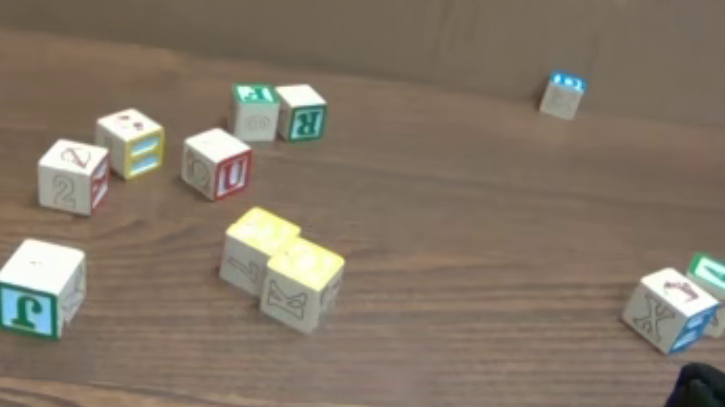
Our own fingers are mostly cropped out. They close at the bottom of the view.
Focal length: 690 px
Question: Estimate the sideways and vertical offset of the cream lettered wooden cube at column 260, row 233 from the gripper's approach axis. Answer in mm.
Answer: left: 19 millimetres / down: 116 millimetres

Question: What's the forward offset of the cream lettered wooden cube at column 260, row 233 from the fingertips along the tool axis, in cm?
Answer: 22.8 centimetres

